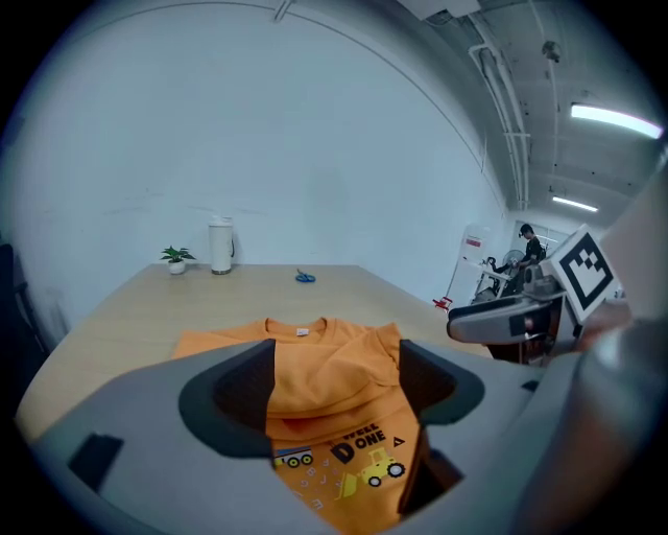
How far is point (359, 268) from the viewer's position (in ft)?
2.790

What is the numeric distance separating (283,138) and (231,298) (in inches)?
24.34

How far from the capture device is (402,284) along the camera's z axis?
119.2cm

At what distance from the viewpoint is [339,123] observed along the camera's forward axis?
58.8 centimetres

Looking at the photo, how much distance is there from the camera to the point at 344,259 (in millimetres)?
846

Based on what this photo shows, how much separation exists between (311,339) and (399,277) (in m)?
1.009

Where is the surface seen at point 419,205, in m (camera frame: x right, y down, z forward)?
(0.583, -0.437, 1.014)

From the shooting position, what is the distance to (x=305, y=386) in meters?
0.180

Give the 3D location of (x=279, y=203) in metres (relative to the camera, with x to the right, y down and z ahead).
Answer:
(-0.238, -0.258, 0.598)

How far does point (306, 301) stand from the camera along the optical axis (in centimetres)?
42.2

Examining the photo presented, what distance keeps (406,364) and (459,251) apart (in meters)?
2.101

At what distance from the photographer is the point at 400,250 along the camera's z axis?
1.048m

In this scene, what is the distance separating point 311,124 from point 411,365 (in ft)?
2.705

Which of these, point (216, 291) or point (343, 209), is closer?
point (216, 291)

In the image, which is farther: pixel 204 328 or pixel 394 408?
pixel 204 328

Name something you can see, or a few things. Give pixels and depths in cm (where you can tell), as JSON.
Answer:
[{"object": "yellow digger", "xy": [371, 473]}, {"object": "tabletop", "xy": [137, 312]}, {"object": "white neck label", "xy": [302, 332], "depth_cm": 27.4}]

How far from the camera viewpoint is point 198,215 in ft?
1.512

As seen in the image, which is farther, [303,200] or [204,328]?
[303,200]
